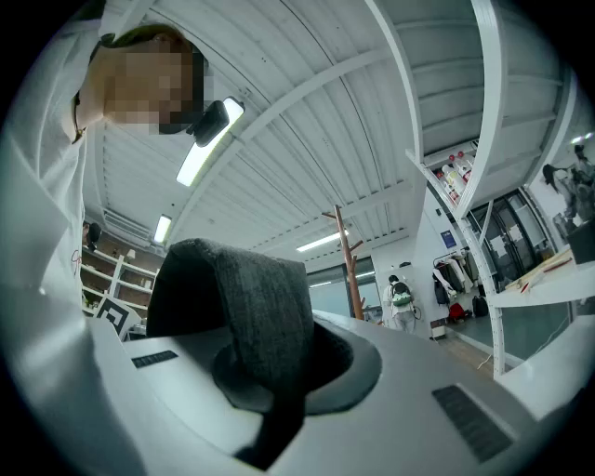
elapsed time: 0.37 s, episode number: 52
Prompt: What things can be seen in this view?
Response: There is a curved dark fabric-covered object on a pale surface, people, shelves, hanging clothes, a wooden post with pegs and ceiling lights.

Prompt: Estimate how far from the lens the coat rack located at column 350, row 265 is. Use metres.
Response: ~0.62 m

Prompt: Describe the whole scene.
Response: This is a fisheye view of a large indoor room with a white ribbed ceiling and long bright lights. A curved dark fabric-covered object sits on a pale surface in front, and a person with a blurred-out face leans in at the upper left. Further back are other people, shelves and hanging clothes.

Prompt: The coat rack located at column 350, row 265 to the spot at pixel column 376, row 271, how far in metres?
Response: ~3.46 m

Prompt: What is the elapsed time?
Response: 0.37 s

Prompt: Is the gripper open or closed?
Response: No gripper fingers can be clearly made out, so it isn't possible to tell.

